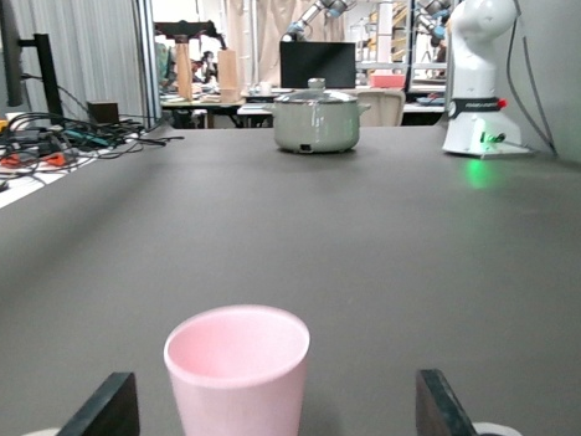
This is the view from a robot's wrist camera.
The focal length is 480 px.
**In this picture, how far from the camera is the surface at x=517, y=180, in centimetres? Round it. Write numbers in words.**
Ninety-six centimetres

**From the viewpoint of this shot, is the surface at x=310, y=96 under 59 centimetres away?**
No

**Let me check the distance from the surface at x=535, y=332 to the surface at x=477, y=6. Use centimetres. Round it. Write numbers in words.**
Ninety-four centimetres

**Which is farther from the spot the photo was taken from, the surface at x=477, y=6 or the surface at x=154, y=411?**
The surface at x=477, y=6

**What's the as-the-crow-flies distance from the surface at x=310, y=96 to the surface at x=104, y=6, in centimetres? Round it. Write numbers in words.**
Two hundred seven centimetres

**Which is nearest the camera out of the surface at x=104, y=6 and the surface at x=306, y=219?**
The surface at x=306, y=219

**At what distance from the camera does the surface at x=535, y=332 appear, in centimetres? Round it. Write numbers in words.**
Forty-one centimetres

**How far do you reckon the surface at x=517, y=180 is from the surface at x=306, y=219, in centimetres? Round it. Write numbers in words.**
Fifty centimetres

